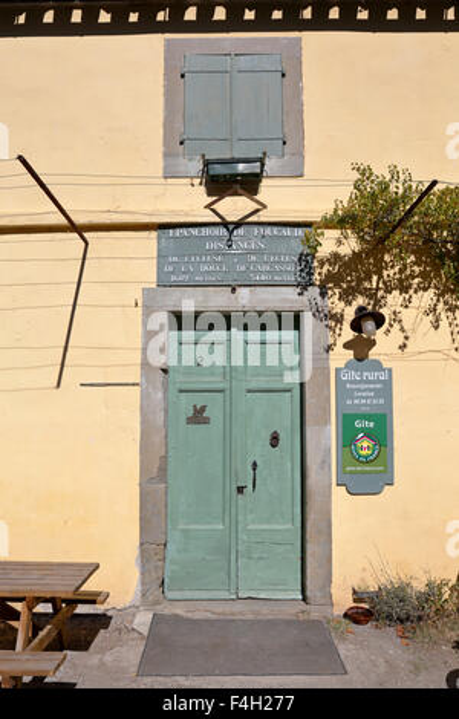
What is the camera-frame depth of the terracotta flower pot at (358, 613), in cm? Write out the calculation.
Opposite edges: (343, 613), (373, 616)
Physical size across the line of sight ≈ 25.9 cm
Size in the image = √((373 - 343)² + (616 - 613)²) = 30 px
Focal length ≈ 600 px
Depth = focal length · physical size / size in the image = 600 · 25.9 / 30 = 518.0 cm
